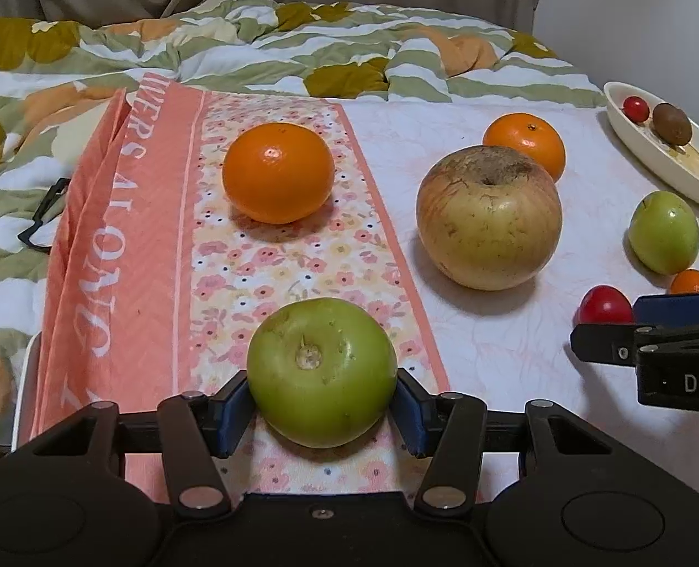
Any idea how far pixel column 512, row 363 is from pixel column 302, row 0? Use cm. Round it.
I'd say 141 centimetres.
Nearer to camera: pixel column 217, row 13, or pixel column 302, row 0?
The closer one is pixel column 217, row 13.
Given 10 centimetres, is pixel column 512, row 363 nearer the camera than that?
No
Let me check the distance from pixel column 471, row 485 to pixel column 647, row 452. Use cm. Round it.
It comes to 16 centimetres.
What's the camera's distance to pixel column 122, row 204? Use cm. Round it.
It's about 22 centimetres away.
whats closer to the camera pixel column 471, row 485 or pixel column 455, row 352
Pixel column 471, row 485, I think.
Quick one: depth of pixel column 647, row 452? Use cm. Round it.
Roughly 15 centimetres from the viewpoint.
